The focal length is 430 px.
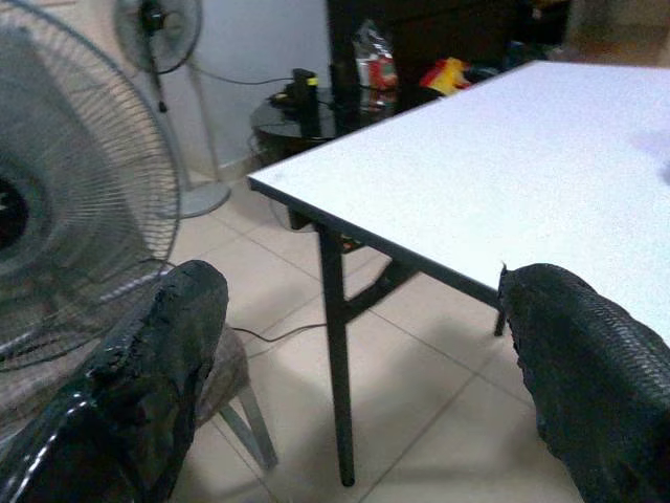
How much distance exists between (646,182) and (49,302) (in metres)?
0.692

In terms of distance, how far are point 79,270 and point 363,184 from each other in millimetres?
384

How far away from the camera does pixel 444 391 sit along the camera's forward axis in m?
0.928

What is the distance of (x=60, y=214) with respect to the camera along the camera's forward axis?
49.1 cm

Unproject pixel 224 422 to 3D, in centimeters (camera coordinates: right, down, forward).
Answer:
(-24.4, 38.5, 93.4)

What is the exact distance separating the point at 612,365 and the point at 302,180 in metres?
0.428

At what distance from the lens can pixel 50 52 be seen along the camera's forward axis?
45.8 centimetres

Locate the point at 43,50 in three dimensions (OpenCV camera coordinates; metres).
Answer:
(-0.315, -0.215, 0.455)

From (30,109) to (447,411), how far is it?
0.872m

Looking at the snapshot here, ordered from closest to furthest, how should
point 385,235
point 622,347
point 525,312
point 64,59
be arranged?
point 622,347 < point 525,312 < point 385,235 < point 64,59

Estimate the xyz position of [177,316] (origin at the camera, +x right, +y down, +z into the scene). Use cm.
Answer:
(-2.8, 1.2, 7.5)

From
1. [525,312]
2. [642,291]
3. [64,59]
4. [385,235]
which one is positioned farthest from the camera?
[64,59]

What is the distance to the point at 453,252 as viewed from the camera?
34.1cm

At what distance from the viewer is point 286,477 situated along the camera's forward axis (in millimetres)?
839

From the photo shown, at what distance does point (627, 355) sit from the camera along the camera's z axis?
6.2 cm

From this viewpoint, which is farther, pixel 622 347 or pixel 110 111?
pixel 110 111

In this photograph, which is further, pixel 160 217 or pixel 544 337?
pixel 160 217

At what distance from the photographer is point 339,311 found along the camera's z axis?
580mm

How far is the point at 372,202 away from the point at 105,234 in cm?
34.9

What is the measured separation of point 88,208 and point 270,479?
631mm

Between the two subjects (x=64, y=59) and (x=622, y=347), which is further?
(x=64, y=59)

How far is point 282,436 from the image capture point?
2.964 feet

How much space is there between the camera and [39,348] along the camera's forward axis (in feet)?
1.909
